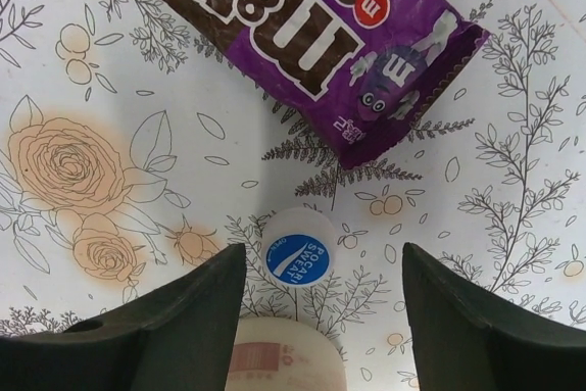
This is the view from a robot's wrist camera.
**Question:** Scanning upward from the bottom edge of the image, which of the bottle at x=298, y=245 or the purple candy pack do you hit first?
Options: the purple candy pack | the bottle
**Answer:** the bottle

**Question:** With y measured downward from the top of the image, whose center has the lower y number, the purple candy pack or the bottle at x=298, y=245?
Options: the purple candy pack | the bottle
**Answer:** the purple candy pack

